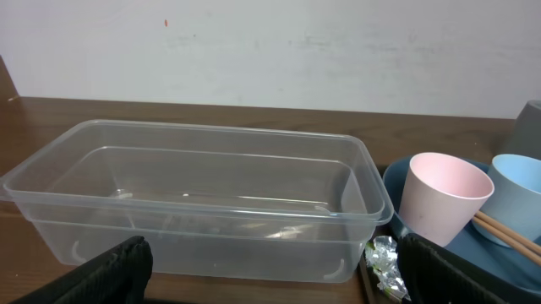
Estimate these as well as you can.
<question>Align with the blue cup near [511, 206]: left or right?</question>
<answer>Right.</answer>
<question>Along the gripper's forward direction, how far do the fingertips have left to the blue cup near [511, 206], in cm?</question>
<answer>About 15.1 centimetres.</answer>
